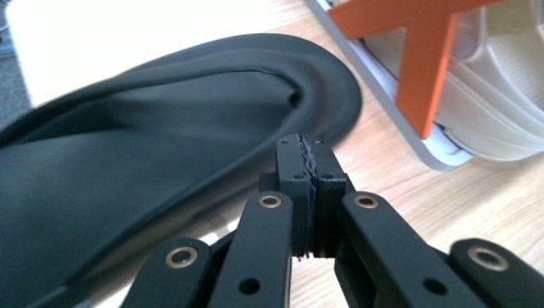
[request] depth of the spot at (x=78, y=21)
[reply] Maybe 8.1 inches.
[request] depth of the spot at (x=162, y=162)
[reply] Maybe 6.7 inches.
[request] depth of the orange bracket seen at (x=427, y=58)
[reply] Maybe 7.5 inches.
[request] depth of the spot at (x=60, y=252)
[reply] Maybe 5.6 inches.
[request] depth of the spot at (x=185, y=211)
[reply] Maybe 6.4 inches.
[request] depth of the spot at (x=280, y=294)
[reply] Maybe 1.9 inches.
